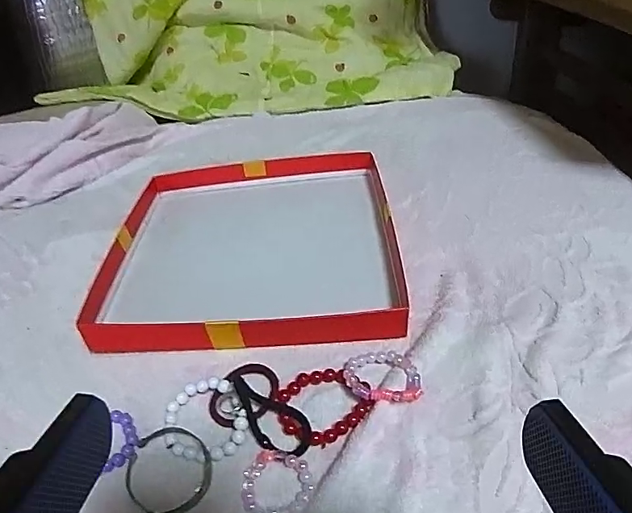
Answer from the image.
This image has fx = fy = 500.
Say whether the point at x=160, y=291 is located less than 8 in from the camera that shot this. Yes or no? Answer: No.
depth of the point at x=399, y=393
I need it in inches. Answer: About 12.7 in.
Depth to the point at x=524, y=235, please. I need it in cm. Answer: About 46.4 cm.
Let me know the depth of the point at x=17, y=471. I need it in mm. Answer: About 72 mm.
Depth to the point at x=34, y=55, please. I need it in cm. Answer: About 103.9 cm.
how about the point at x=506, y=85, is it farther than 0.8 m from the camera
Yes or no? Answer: Yes.
